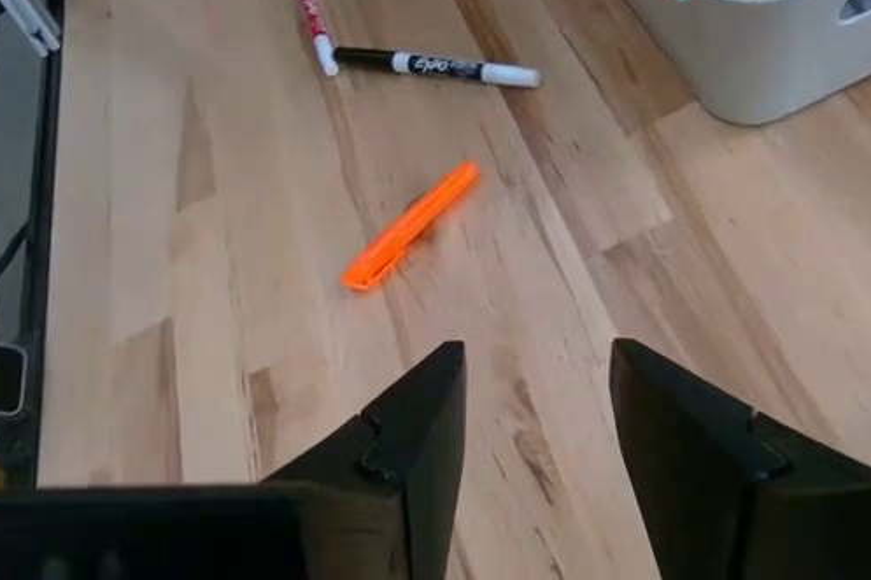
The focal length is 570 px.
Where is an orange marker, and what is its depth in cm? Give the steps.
Location: (384, 253)
Edge pixels: (352, 286), (470, 161)
Size in the image = √((470 - 352)² + (286 - 161)²) = 172 px
Actual size ≈ 8.6 cm
Depth = focal length · actual size / size in the image = 570 · 8.6 / 172 = 28.5 cm
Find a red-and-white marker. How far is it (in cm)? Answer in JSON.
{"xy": [314, 28], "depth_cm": 36.4}
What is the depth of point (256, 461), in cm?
26.7
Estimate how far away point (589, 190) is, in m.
0.27
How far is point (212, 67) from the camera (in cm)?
40.0
